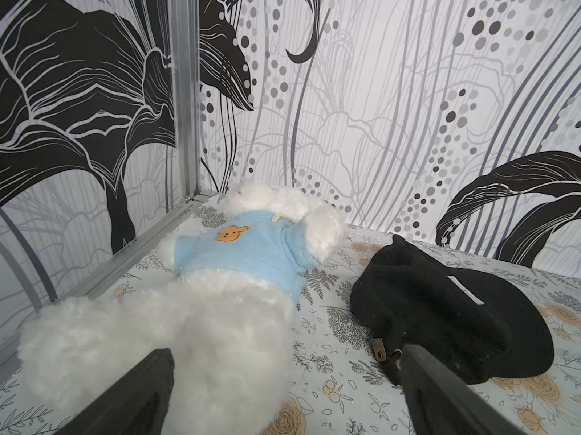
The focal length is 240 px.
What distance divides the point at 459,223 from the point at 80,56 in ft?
2.099

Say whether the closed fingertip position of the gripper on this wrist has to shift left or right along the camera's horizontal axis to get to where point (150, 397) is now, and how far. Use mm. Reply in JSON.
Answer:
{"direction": "left", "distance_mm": 43}

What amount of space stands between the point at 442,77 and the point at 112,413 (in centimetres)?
51.9

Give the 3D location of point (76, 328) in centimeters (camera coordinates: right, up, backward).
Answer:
(-13.6, -6.6, -15.0)

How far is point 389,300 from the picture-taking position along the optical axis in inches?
9.66

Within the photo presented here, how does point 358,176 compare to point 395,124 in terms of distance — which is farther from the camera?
point 358,176

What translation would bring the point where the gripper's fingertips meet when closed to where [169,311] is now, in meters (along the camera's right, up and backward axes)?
(-0.088, -0.016, -0.087)

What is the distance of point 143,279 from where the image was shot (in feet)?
0.932

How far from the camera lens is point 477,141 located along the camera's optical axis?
16.99 inches

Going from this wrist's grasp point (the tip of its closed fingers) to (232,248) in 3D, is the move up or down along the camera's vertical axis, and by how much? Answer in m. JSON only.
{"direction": "up", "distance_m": 0.024}

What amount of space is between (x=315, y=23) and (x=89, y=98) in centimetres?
35.2

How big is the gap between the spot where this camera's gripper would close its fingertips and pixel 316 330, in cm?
18.6

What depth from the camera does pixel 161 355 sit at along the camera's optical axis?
0.087m

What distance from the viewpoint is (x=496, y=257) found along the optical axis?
1.635 ft

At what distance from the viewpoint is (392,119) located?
442 millimetres

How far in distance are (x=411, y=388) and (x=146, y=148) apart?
469 mm

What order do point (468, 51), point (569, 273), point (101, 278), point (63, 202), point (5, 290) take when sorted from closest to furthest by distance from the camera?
point (5, 290), point (63, 202), point (101, 278), point (468, 51), point (569, 273)

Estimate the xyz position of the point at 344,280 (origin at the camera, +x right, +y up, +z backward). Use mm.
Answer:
(74, -81, -341)

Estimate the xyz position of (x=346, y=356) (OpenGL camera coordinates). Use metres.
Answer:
(0.056, -0.131, -0.249)

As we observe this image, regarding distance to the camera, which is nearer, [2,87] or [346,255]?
[2,87]

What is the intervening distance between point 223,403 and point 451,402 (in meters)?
0.088

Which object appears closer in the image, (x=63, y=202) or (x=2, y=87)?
(x=2, y=87)

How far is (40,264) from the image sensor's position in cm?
28.0

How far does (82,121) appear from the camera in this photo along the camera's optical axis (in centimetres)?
30.0

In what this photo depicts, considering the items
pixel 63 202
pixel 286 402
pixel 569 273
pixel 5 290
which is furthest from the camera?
pixel 569 273

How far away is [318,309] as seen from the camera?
0.291 meters

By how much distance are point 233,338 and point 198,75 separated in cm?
50.2
